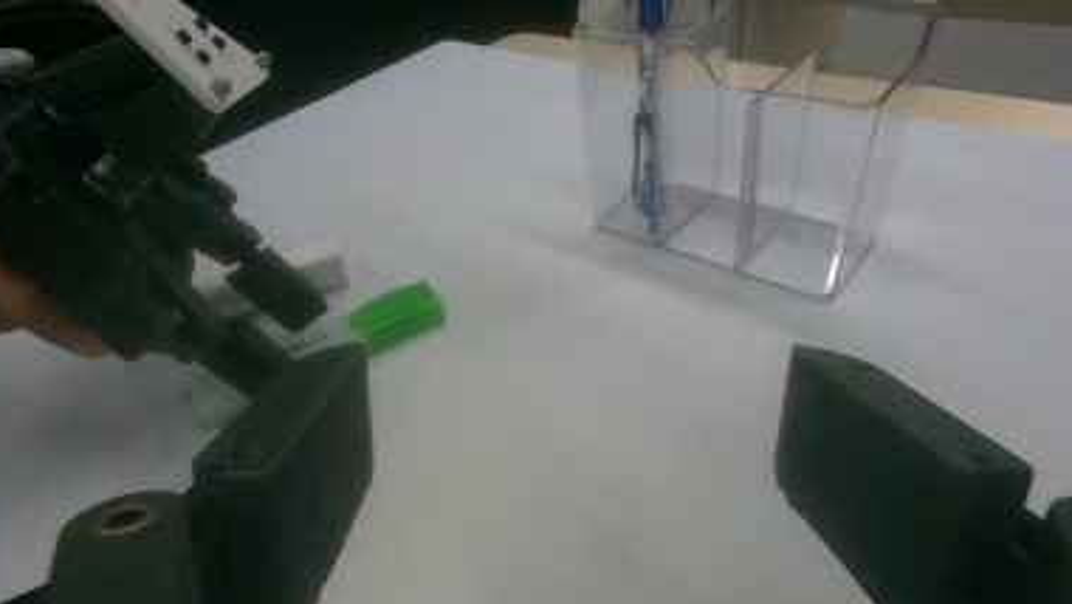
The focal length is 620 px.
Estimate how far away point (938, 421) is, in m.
0.075
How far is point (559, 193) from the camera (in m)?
0.363
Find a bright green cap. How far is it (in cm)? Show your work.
Pixel: (404, 311)
Endpoints: (361, 332), (438, 297)
Apparent span = sqrt((438 - 361)^2 + (332 - 297)^2) = 85 px
Physical span ≈ 3.8 cm
Depth = focal length * physical span / apparent span = 620 * 3.8 / 85 = 27.7 cm
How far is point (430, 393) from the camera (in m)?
0.258
